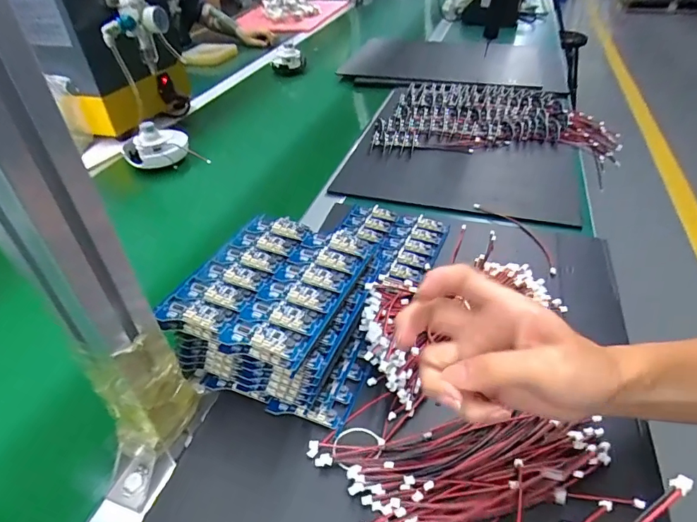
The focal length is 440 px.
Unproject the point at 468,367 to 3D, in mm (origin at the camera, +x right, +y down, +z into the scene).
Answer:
(72, 63, 264)

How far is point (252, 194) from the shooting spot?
1.686 metres

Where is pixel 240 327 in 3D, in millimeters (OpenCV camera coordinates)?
(-84, 52, 345)

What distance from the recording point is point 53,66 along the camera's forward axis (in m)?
0.780

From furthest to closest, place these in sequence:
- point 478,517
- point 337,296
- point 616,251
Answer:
point 616,251, point 337,296, point 478,517

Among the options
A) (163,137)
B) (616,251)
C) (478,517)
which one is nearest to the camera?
(478,517)

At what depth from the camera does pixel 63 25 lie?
0.721 meters

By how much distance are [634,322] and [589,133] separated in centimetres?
57.3

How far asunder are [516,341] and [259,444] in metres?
0.242

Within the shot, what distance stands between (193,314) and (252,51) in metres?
1.153

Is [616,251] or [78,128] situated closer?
[78,128]

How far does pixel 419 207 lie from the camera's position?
64.1 cm

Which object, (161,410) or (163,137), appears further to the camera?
(163,137)

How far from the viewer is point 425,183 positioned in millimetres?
772

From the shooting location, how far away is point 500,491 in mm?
325

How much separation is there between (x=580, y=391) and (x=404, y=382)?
16.1 centimetres

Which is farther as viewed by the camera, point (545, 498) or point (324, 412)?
point (324, 412)

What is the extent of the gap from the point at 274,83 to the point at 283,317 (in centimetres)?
106.9

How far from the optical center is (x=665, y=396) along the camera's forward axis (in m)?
0.280

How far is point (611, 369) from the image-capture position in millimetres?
260

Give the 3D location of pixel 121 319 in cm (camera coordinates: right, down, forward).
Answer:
(-14.2, 3.6, 27.7)

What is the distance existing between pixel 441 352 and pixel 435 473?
0.371ft

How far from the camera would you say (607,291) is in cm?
50.5
